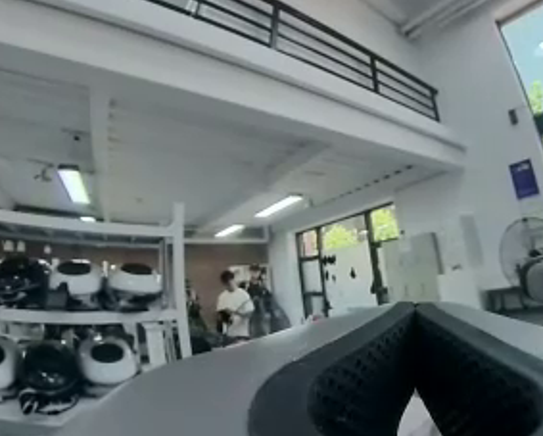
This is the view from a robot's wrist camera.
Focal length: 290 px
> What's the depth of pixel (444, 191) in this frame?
3.75 m.
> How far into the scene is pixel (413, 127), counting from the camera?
2.87 m.
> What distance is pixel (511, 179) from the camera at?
2.81 m.
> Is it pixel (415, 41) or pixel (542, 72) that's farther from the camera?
Pixel (415, 41).
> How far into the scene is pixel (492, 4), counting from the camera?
2.81 m.
